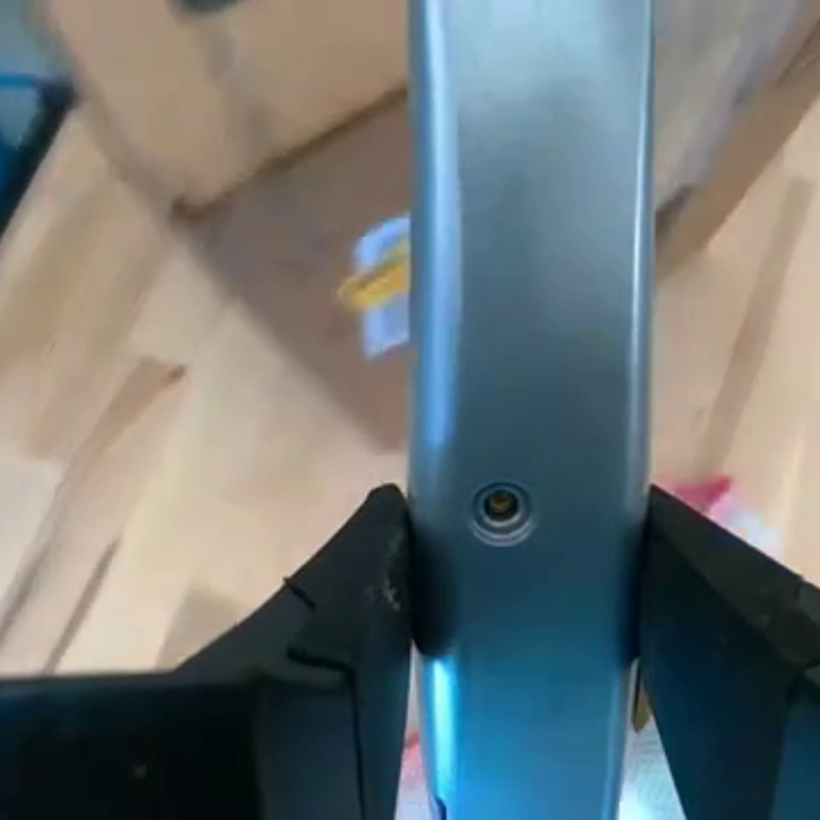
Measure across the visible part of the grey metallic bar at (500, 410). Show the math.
Real size ≈ 2.8 cm
Endpoints: (415, 410), (648, 410)
Size in the image = 648 − 415 = 233 px
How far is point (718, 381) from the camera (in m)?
0.386
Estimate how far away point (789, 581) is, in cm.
7.5
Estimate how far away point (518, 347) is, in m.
0.087
